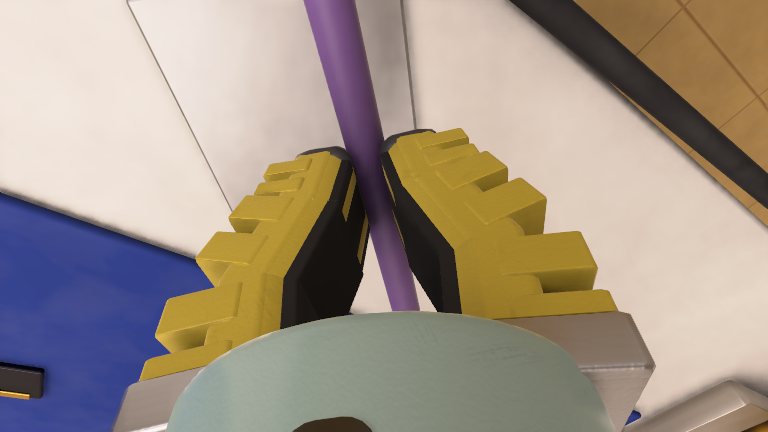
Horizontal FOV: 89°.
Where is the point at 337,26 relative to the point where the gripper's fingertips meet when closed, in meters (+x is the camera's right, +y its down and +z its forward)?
(-0.008, -0.040, -0.027)

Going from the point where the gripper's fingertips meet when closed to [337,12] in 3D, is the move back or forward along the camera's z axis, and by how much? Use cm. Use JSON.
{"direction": "back", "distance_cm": 2.9}

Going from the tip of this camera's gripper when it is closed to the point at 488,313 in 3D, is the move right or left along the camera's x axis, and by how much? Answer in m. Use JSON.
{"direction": "right", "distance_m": 0.020}

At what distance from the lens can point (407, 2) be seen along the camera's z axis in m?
0.183

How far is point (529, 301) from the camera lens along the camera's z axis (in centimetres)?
6.3

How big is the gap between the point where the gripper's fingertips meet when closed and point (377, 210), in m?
0.008

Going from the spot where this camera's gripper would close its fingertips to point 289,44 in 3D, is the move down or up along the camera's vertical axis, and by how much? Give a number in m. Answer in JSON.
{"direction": "up", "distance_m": 0.077}

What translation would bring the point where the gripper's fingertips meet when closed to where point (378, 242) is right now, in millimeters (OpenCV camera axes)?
(1, 13, 18)

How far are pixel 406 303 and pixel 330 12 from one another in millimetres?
108

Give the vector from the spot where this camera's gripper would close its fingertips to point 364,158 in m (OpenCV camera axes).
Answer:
(-0.003, -0.013, -0.004)

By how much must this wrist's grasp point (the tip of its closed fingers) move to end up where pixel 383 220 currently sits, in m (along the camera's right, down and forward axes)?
(0.002, 0.006, 0.011)

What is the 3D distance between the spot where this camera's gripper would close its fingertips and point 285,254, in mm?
40

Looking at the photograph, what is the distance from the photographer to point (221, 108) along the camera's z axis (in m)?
0.201

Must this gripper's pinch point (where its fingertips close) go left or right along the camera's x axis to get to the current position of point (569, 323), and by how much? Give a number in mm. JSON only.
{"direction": "right", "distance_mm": 30}

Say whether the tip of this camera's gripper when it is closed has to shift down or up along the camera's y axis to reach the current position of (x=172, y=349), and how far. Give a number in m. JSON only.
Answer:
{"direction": "down", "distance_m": 0.030}

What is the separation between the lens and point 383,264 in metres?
0.144

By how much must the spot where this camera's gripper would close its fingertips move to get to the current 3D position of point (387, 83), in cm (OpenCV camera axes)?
(0.4, -6.4, 8.3)

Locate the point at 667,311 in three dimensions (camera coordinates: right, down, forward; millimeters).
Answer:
(260, 88, 359)
